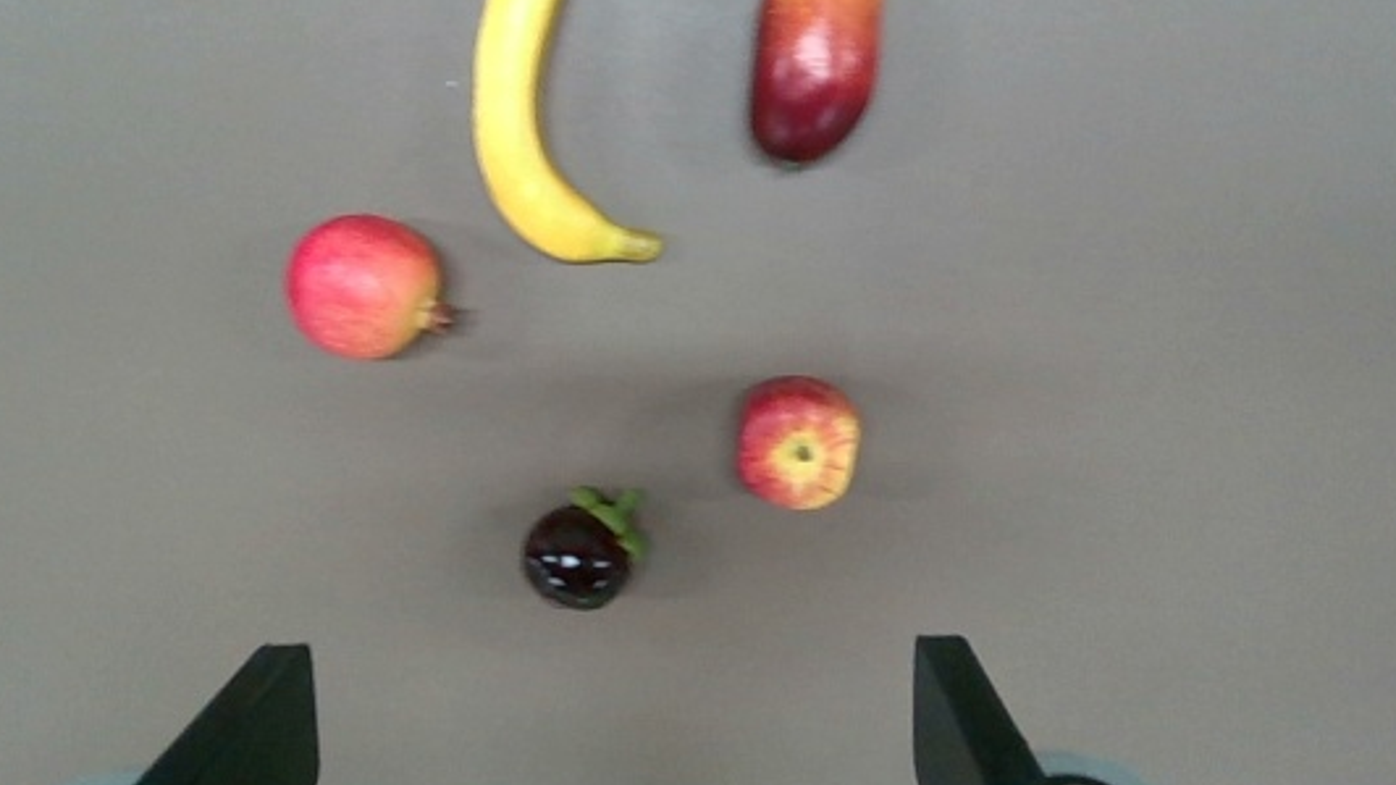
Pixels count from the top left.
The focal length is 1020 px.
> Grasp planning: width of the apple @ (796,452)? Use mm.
Maybe 61 mm.
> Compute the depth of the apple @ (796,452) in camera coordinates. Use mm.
Estimated at 525 mm.
